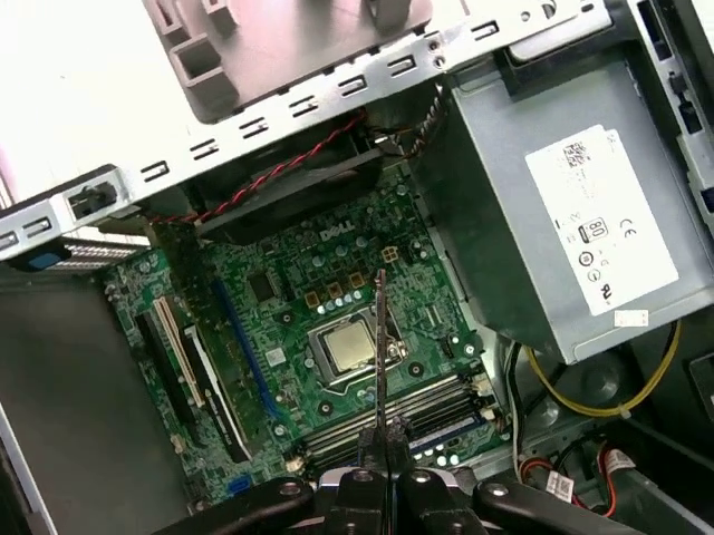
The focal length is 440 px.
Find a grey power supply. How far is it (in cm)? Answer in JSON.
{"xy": [569, 223], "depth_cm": 19.6}
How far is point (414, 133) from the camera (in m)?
0.273
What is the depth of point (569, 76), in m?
0.193
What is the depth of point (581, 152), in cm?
19.5
